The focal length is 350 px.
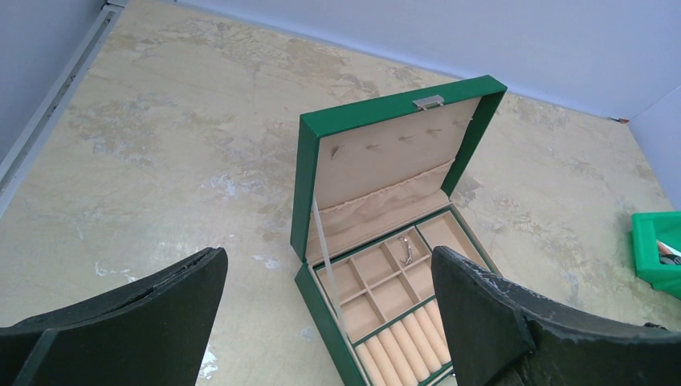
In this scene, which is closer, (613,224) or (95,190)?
(95,190)

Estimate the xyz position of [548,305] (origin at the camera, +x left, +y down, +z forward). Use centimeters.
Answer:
(-4.9, 2.6, 8.3)

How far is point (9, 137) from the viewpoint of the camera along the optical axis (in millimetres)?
418

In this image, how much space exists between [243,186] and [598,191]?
2.202ft

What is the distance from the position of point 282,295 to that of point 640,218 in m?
0.645

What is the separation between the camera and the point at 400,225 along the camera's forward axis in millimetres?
424

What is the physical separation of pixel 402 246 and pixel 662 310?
487 millimetres

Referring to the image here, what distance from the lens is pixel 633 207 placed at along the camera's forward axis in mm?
682

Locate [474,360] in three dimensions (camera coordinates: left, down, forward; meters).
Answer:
(-0.038, 0.048, 0.101)

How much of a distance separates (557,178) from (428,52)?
0.359 meters

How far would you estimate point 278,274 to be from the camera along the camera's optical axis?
1.361 ft

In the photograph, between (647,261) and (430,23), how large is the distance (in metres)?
0.563

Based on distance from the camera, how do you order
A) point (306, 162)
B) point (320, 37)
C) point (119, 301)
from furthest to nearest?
point (320, 37), point (306, 162), point (119, 301)

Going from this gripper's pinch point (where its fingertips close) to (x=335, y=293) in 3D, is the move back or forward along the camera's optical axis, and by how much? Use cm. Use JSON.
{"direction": "forward", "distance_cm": 20.9}

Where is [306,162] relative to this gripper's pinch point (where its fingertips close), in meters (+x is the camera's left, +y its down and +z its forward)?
(0.024, -0.052, 0.134)

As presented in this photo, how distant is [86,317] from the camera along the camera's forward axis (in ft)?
0.238

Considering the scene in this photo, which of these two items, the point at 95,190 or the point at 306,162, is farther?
the point at 95,190

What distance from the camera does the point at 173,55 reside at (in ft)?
1.760

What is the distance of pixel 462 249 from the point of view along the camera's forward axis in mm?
461

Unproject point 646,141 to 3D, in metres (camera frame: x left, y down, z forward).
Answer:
(-0.721, -0.130, 0.816)

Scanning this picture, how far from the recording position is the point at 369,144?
323 mm

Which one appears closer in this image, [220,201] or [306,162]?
[306,162]

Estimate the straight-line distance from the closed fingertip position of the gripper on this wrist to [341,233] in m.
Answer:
0.251

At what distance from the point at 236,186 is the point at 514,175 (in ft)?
1.587

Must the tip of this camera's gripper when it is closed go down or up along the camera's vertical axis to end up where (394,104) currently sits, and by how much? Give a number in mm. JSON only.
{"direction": "up", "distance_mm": 102}

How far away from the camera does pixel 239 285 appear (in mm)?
396

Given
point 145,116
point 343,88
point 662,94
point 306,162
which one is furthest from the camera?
point 662,94
